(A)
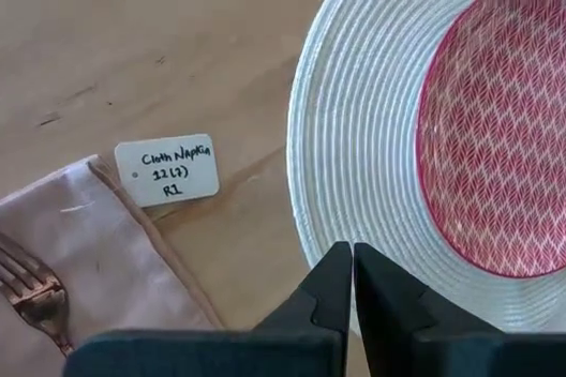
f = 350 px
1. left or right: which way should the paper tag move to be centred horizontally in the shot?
right
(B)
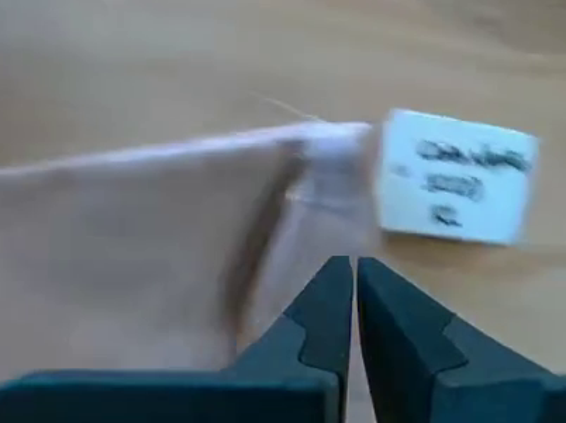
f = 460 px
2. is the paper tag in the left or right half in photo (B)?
right
